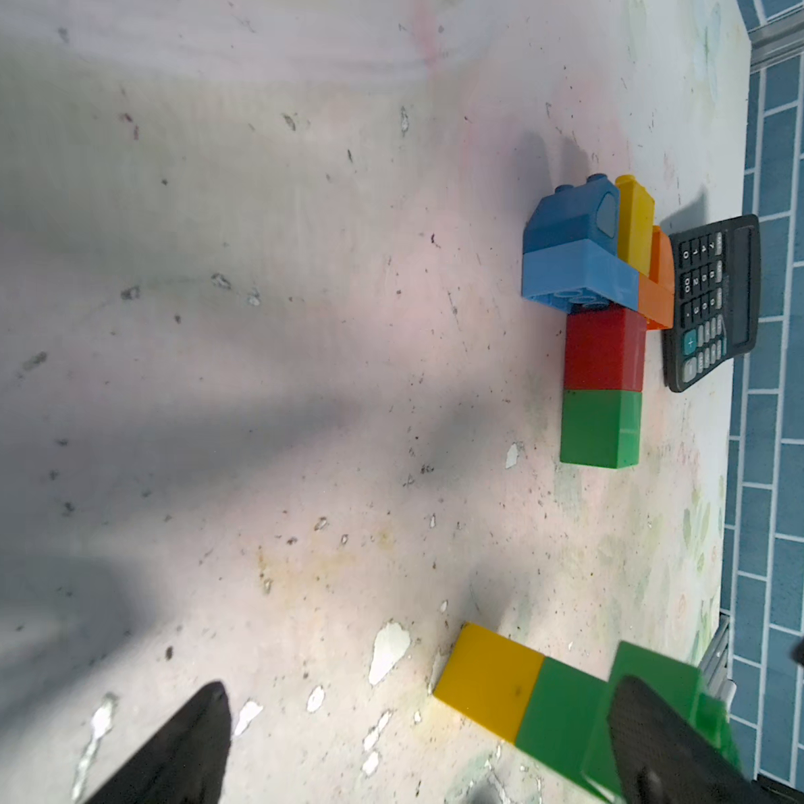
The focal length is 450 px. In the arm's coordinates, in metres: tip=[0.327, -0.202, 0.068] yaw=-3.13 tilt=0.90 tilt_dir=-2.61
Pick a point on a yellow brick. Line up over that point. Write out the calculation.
Yellow brick: at (492, 670)
Going straight down, the gripper lands at: (281, 605)
Offset right in the picture ≈ 0.078 m
Offset up in the picture ≈ -0.044 m
Picture right, in the arm's axes = (cos(yaw), sin(yaw)) = (cos(-3.13), sin(-3.13)) = (-1.000, -0.012)
Picture up, in the arm's axes = (-sin(yaw), cos(yaw)) = (0.012, -1.000)
Move = offset right * picture right + offset up * picture up = 0.078 * (-1.000, -0.012) + (-0.044) * (0.012, -1.000) = (-0.079, 0.043) m
Target = tip + move = (0.327, -0.202) + (-0.079, 0.043) = (0.248, -0.159) m
Length of the move = sqrt((-0.079)^2 + 0.043^2) = 0.090 m
Lined up already (within 0.02 m)? 0.090 >= 0.02, so no
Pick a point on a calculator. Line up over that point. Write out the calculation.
Calculator: at (717, 251)
Going straight down, the gripper lands at: (281, 605)
Offset right in the picture ≈ 0.397 m
Offset up in the picture ≈ 0.171 m
Picture right, in the arm's axes = (cos(yaw), sin(yaw)) = (cos(-3.13), sin(-3.13)) = (-1.000, -0.012)
Picture up, in the arm's axes = (-sin(yaw), cos(yaw)) = (0.012, -1.000)
Move = offset right * picture right + offset up * picture up = 0.397 * (-1.000, -0.012) + 0.171 * (0.012, -1.000) = (-0.395, -0.176) m
Target = tip + move = (0.327, -0.202) + (-0.395, -0.176) = (-0.068, -0.378) m
Length of the move = sqrt((-0.395)^2 + (-0.176)^2) = 0.432 m
Lined up already (within 0.02 m)? 0.432 >= 0.02, so no
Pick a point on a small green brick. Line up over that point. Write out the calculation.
Small green brick: at (600, 414)
Going straight down, the gripper lands at: (281, 605)
Offset right in the picture ≈ 0.171 m
Offset up in the picture ≈ 0.047 m
Picture right, in the arm's axes = (cos(yaw), sin(yaw)) = (cos(-3.13), sin(-3.13)) = (-1.000, -0.012)
Picture up, in the arm's axes = (-sin(yaw), cos(yaw)) = (0.012, -1.000)
Move = offset right * picture right + offset up * picture up = 0.171 * (-1.000, -0.012) + 0.047 * (0.012, -1.000) = (-0.170, -0.049) m
Target = tip + move = (0.327, -0.202) + (-0.170, -0.049) = (0.157, -0.251) m
Length of the move = sqrt((-0.170)^2 + (-0.049)^2) = 0.177 m
Lined up already (within 0.02 m)? 0.177 >= 0.02, so no
